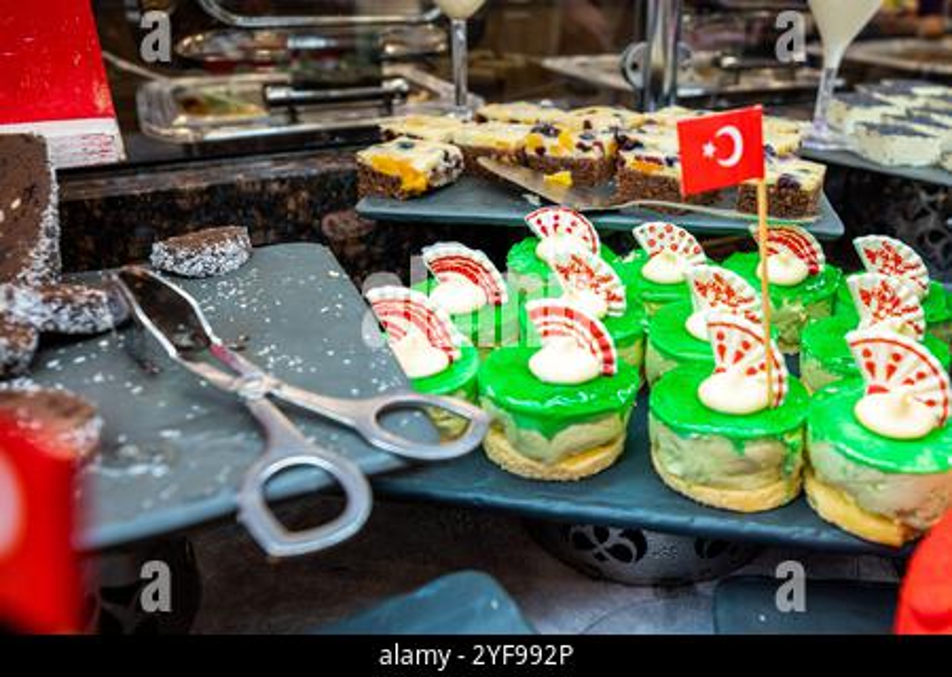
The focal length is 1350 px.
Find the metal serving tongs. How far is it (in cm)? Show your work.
Pixel: (282, 436)
Edge pixels: (117, 284), (371, 500)
Size in the image = √((371 - 117)² + (500 - 284)²) = 333 px
Real size ≈ 12.5 cm
Depth = focal length × real size / size in the image = 1350 × 12.5 / 333 = 50.7 cm
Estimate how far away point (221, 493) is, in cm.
47.0
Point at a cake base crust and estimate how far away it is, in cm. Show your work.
Pixel: (733, 496)
Edge pixels: (663, 481), (792, 500)
Size in the image = √((792 - 663)² + (500 - 481)²) = 130 px
Real size ≈ 5.5 cm
Depth = focal length × real size / size in the image = 1350 × 5.5 / 130 = 57.1 cm
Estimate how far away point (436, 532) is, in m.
0.66
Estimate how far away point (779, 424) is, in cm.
56.0
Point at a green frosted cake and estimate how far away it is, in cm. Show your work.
Pixel: (730, 424)
Edge pixels: (728, 316), (733, 508)
Size in the image = √((733 - 728)² + (508 - 316)²) = 192 px
Real size ≈ 8.1 cm
Depth = focal length × real size / size in the image = 1350 × 8.1 / 192 = 57.0 cm
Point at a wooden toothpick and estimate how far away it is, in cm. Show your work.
Pixel: (764, 282)
Edge pixels: (762, 178), (771, 407)
Size in the image = √((771 - 762)² + (407 - 178)²) = 229 px
Real size ≈ 9.4 cm
Depth = focal length × real size / size in the image = 1350 × 9.4 / 229 = 55.4 cm
